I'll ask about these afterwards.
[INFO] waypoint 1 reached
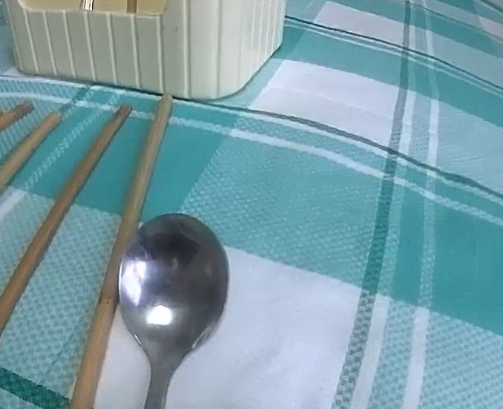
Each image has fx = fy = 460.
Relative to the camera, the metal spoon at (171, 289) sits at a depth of 132 millimeters.
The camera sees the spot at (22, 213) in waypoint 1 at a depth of 173 millimeters.
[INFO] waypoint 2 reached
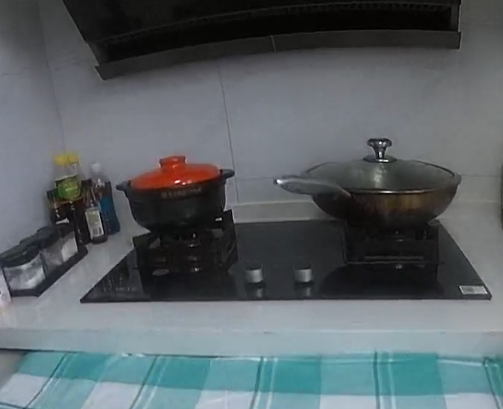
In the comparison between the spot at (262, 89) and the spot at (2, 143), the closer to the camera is the spot at (2, 143).
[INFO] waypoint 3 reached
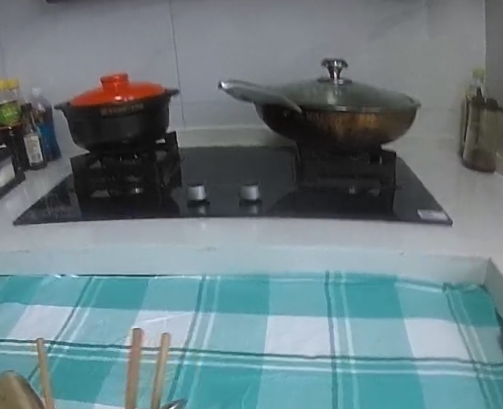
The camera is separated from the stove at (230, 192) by 808 millimeters.
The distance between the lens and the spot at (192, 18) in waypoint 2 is 989 millimeters.
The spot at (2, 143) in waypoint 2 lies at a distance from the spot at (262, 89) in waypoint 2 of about 650 millimeters.
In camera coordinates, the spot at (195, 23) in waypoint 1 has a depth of 215 millimeters.
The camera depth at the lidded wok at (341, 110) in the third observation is 730 millimeters.
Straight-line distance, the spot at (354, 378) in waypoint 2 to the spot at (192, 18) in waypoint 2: 819 millimeters.
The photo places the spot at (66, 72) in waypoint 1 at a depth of 257 millimeters.
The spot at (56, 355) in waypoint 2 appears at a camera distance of 723 millimeters.
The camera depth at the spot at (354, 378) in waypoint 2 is 607 millimeters.
